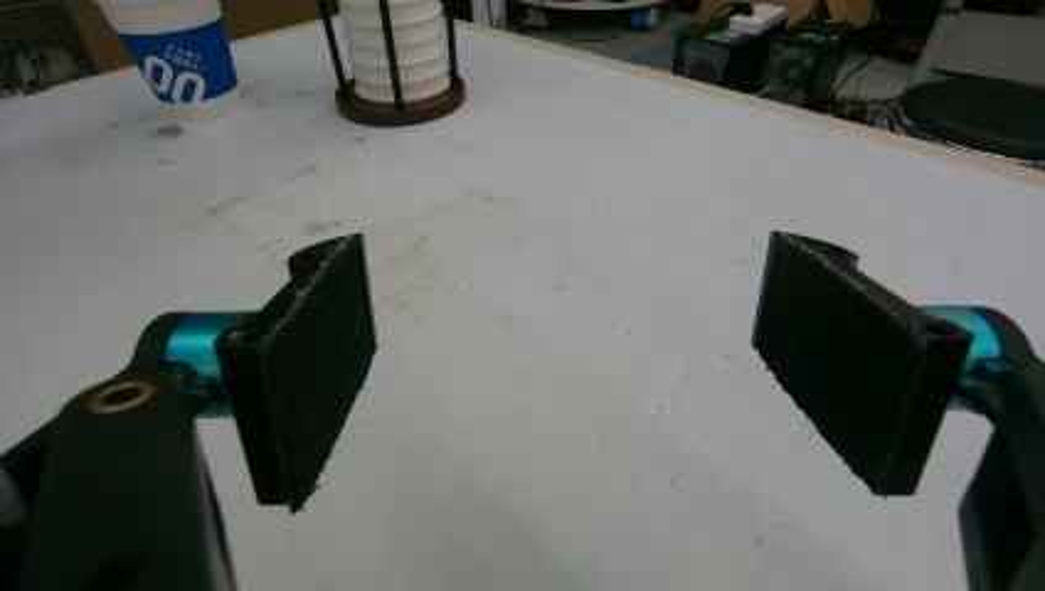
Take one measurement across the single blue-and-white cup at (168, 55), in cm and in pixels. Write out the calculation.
Actual size ≈ 6.7 cm
Opposite edges: (136, 64), (226, 41)
Size in the image = √((226 - 136)² + (64 - 41)²) = 93 px
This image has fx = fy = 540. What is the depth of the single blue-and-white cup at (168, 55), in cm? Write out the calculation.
Distance from the camera = focal length · actual size / size in the image = 540 · 6.7 / 93 = 38.9 cm
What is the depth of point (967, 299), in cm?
25.9
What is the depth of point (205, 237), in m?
0.31
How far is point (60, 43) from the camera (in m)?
1.64
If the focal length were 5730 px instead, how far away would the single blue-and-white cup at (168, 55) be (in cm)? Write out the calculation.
Distance from the camera = focal length · actual size / size in the image = 5730 · 6.7 / 93 = 412.8 cm
